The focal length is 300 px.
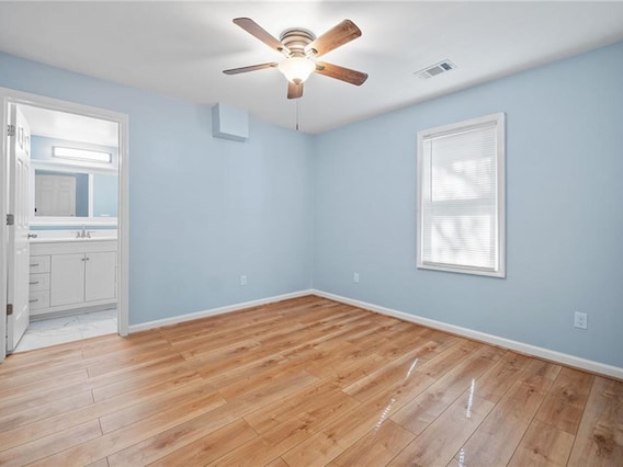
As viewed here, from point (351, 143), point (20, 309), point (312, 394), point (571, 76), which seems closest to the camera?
point (312, 394)

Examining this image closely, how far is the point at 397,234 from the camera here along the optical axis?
369cm

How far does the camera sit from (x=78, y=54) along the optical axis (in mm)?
2505

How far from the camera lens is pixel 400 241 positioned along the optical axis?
12.0ft

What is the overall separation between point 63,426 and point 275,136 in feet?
12.3

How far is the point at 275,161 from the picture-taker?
436 cm

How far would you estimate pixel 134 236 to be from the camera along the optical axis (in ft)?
10.4

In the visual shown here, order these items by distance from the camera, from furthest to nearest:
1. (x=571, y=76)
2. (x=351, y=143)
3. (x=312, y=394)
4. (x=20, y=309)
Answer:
(x=351, y=143) > (x=20, y=309) > (x=571, y=76) > (x=312, y=394)

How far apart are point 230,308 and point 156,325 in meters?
0.88

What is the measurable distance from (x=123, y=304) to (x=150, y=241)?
0.68 m

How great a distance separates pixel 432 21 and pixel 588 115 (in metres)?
1.47

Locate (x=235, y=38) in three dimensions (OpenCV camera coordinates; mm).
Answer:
(-572, -1466, 2276)

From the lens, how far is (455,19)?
2.03m

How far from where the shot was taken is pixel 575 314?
94.8 inches

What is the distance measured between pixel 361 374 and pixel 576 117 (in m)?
2.65

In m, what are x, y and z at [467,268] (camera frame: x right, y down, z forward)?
(1.59, 0.35, 3.05)

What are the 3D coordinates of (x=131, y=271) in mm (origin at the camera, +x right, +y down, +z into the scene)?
(-1859, 390, 3131)

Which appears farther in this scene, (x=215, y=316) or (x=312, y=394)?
(x=215, y=316)

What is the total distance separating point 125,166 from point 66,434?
2329mm

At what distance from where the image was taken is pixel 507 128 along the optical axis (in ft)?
9.06

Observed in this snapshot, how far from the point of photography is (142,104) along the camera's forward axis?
3185mm

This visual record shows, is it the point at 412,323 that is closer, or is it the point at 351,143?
the point at 412,323

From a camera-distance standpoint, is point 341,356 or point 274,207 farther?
point 274,207
